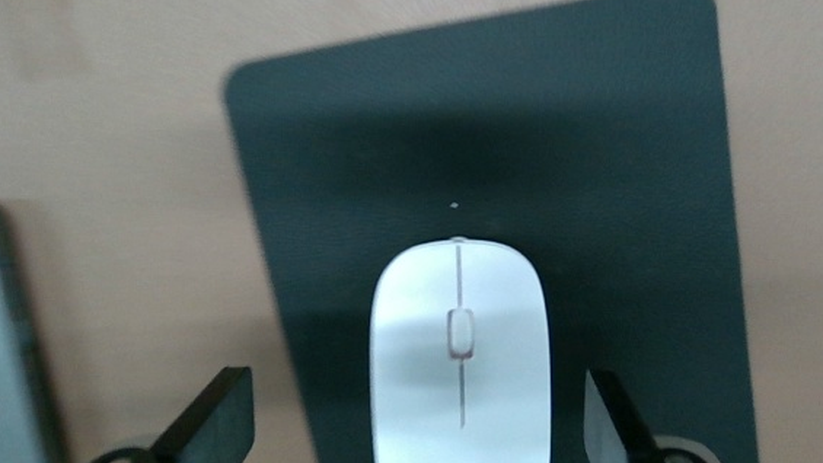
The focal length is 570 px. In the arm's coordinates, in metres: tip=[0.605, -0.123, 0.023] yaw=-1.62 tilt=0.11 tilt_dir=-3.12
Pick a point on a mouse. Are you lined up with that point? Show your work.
Mouse: at (459, 322)
Where the gripper would land: (423, 353)
Gap right in the image ≈ 0.012 m
Gap up in the image ≈ 0.010 m
Image right, in the arm's axes = (cos(yaw), sin(yaw)) = (cos(-1.62), sin(-1.62)) = (-0.049, -0.999)
Image up, in the arm's axes = (-sin(yaw), cos(yaw)) = (0.999, -0.049)
Move = gap right × image right + gap up × image up = 0.012 × (-0.049, -0.999) + 0.010 × (0.999, -0.049) = (0.009, -0.012) m
Goal = tip + move = (0.605, -0.123) + (0.009, -0.012) = (0.614, -0.135) m
Length of the move = √(0.009² + (-0.012)²) = 0.015 m
Lined up (within 0.02 m)? 0.015 < 0.02, so yes
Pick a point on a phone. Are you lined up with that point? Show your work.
Phone: at (25, 443)
Where the gripper would land: (423, 353)
Gap right in the image ≈ -0.139 m
Gap up in the image ≈ -0.035 m
Image right, in the arm's axes = (cos(yaw), sin(yaw)) = (cos(-1.62), sin(-1.62)) = (-0.049, -0.999)
Image up, in the arm's axes = (-sin(yaw), cos(yaw)) = (0.999, -0.049)
Move = gap right × image right + gap up × image up = -0.139 × (-0.049, -0.999) + (-0.035) × (0.999, -0.049) = (-0.028, 0.141) m
Goal = tip + move = (0.605, -0.123) + (-0.028, 0.141) = (0.577, 0.018) m
Length of the move = √((-0.028)² + 0.141²) = 0.144 m
Lined up (within 0.02 m)? 0.144 ≥ 0.02, so no
